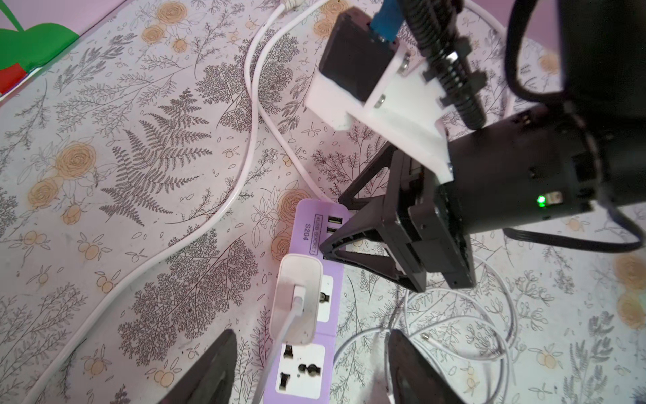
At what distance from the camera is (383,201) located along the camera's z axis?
0.138m

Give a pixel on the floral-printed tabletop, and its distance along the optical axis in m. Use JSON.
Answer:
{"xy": [70, 105], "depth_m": 0.252}

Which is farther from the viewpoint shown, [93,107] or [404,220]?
[93,107]

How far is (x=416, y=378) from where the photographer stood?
7.1cm

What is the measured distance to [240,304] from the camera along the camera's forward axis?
0.207 metres

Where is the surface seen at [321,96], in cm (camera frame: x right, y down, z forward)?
(0.4, -5.8, 12.3)

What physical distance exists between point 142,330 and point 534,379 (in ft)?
1.154

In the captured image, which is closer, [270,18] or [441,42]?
[441,42]

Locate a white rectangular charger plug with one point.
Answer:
(297, 297)

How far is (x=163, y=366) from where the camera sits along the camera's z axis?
0.625ft

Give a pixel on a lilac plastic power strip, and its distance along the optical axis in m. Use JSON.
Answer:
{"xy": [307, 227], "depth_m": 0.205}

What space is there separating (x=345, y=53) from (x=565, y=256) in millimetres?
300

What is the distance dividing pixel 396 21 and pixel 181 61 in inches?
11.06

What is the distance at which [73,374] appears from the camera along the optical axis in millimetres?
185

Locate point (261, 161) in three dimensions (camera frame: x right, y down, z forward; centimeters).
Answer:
(-5.8, -4.9, 24.6)

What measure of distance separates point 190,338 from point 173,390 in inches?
6.38

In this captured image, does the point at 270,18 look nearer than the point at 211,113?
No

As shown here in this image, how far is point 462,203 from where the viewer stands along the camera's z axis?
12.4 cm

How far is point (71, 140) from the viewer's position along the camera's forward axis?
0.241 meters

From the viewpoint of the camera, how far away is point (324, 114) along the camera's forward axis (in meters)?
0.128
